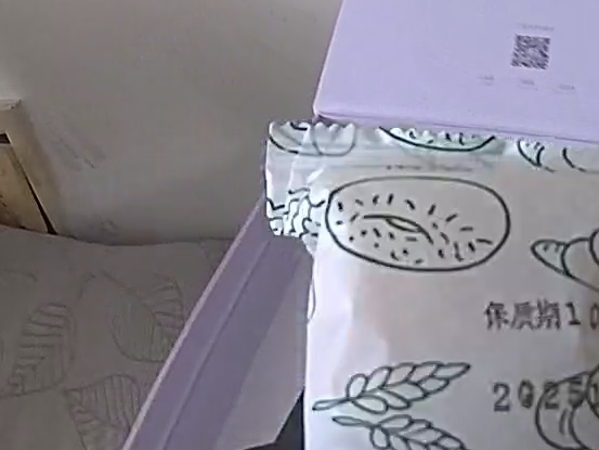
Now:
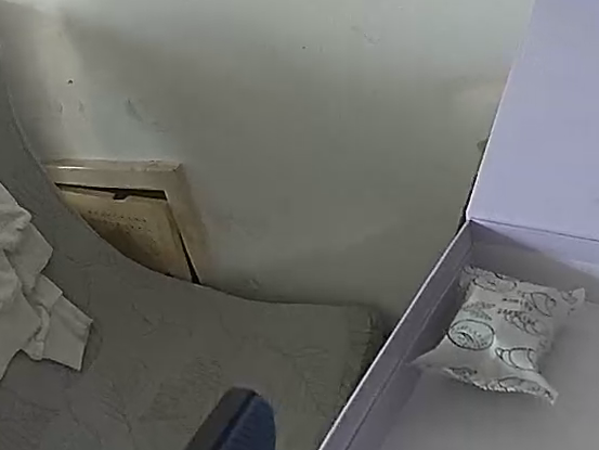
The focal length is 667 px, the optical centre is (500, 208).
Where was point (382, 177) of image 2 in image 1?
[235, 88]
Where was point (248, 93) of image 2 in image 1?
[81, 7]
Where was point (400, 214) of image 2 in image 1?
[258, 129]
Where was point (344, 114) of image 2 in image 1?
[187, 18]
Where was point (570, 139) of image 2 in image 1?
[441, 4]
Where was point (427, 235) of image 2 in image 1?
hidden
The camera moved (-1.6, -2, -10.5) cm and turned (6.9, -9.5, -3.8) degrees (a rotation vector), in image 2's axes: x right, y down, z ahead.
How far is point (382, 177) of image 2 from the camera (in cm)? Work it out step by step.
In image 1: (235, 88)
Lens distortion: too large to triangulate
Depth by eye: about 79.8 cm
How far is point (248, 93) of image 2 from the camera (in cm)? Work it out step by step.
In image 1: (81, 7)
Lens distortion: too large to triangulate
Depth by eye: about 76.1 cm
